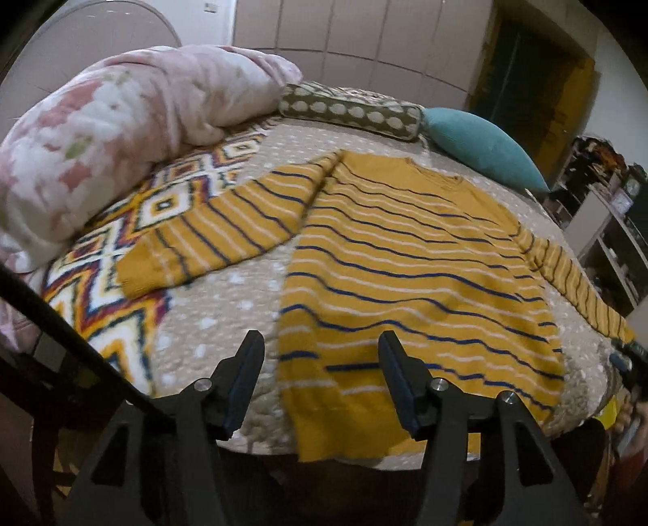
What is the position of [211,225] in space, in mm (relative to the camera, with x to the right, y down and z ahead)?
(-138, -57, 286)

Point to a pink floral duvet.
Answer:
[114,134]

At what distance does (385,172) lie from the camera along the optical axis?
1.409ft

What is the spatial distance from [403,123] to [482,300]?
525mm

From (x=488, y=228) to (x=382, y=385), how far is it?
0.354 meters

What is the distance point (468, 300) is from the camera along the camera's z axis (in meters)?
0.255

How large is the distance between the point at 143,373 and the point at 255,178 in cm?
32.3

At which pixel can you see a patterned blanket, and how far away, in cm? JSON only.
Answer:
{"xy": [122, 251], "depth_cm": 25.3}

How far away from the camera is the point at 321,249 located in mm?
277

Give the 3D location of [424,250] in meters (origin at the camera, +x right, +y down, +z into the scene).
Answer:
(0.134, -0.028, 0.306)

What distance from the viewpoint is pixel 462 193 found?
0.434 meters

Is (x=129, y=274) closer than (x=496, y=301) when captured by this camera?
Yes

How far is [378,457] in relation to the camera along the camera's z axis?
152 millimetres

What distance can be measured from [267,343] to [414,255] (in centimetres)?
20.4

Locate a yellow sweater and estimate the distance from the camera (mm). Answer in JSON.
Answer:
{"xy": [405, 275], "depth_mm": 270}

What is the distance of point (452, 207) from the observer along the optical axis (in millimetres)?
375

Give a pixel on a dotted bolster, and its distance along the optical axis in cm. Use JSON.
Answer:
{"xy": [352, 109], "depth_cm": 56.5}

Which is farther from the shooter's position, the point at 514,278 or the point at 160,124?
the point at 160,124

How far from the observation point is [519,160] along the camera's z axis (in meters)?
0.497

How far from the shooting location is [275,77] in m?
0.538

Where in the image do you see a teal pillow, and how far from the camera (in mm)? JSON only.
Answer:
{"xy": [482, 146], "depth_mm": 514}

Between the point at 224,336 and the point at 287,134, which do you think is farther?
the point at 287,134
